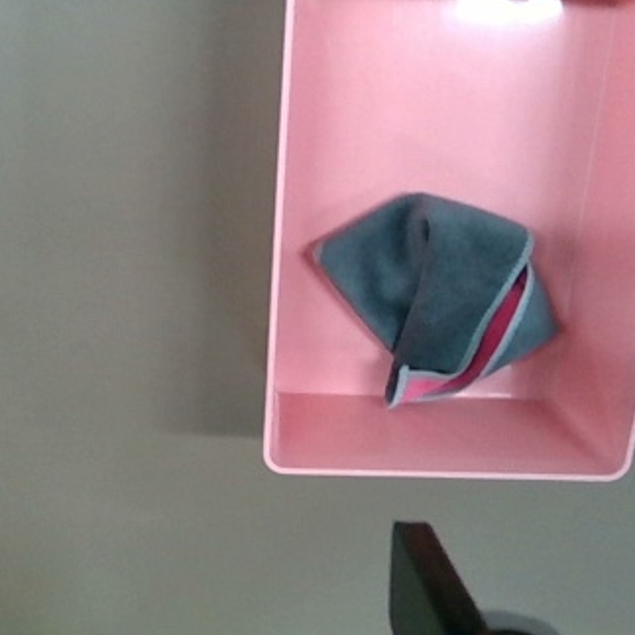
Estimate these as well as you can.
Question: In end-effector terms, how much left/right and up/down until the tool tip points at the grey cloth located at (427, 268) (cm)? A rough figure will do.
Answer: right: 16 cm, up: 1 cm

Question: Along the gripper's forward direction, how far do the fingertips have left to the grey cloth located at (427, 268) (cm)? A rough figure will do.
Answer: approx. 37 cm

